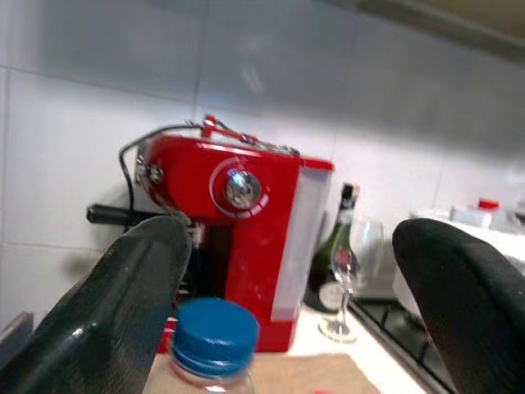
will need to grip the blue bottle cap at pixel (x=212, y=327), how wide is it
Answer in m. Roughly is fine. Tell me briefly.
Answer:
Roughly 0.03m.
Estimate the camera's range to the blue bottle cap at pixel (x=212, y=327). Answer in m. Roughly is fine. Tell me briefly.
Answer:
0.12m or so.
